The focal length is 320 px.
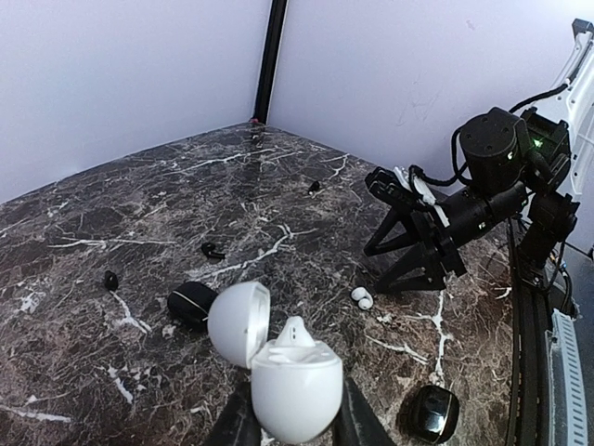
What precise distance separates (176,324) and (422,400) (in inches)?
9.05

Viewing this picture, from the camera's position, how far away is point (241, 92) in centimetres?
81.4

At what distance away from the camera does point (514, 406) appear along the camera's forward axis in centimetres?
23.5

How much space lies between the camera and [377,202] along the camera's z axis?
1.842 ft

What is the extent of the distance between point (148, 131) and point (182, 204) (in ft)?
0.902

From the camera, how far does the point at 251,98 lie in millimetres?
866

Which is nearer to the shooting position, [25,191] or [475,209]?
[475,209]

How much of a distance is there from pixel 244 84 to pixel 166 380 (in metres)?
0.776

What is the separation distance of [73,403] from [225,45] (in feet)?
2.484

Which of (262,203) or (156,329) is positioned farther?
(262,203)

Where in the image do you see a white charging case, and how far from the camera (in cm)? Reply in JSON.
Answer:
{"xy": [283, 376], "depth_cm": 6.7}

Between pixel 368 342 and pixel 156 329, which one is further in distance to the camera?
pixel 368 342

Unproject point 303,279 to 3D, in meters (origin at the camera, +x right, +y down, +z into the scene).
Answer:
(0.016, 0.062, 0.360)

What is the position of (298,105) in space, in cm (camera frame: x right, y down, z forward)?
(2.5, -33.7, 86.0)

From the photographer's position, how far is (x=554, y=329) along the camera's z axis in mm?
324

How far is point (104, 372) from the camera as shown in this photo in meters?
0.215

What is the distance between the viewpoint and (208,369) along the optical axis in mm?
243

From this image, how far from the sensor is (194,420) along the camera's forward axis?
0.202 metres
